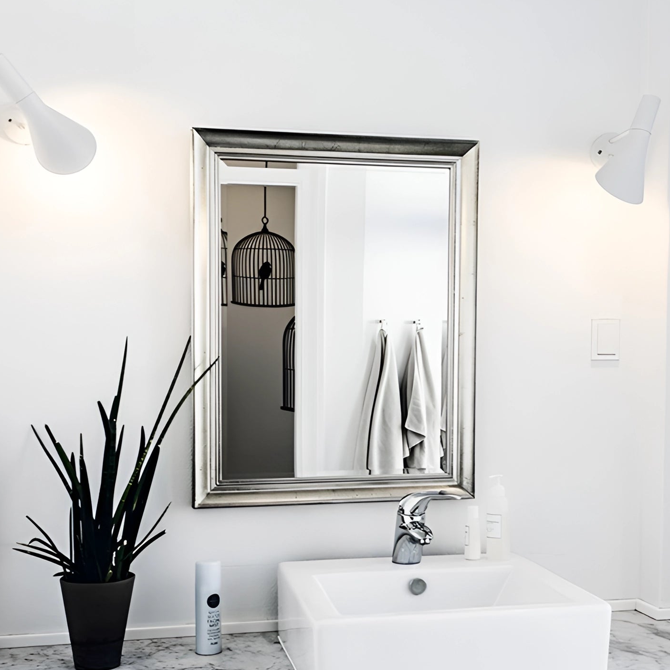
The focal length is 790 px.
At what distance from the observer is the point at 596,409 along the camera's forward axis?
1698mm

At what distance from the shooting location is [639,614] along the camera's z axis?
5.46 ft

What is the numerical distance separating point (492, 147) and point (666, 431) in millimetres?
698

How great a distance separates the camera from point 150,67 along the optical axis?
153cm

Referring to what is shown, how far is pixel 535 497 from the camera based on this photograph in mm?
1675

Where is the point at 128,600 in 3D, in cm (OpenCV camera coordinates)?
(-36, 46, 136)

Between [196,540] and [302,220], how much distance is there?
0.66 metres

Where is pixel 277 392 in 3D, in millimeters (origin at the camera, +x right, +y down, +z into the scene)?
(-114, 116, 1571)

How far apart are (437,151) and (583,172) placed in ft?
1.10

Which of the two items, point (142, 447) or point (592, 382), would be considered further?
point (592, 382)

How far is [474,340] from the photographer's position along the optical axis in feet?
5.34

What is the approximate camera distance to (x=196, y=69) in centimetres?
155

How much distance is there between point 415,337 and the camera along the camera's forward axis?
162 centimetres

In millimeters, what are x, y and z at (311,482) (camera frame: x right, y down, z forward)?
(-46, 297, 1581)

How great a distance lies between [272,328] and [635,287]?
0.79m

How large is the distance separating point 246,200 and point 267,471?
535 mm

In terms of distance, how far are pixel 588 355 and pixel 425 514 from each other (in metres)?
0.49

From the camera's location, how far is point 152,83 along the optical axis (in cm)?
153

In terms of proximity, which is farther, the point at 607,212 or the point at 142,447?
the point at 607,212

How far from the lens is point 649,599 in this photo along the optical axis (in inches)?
65.4
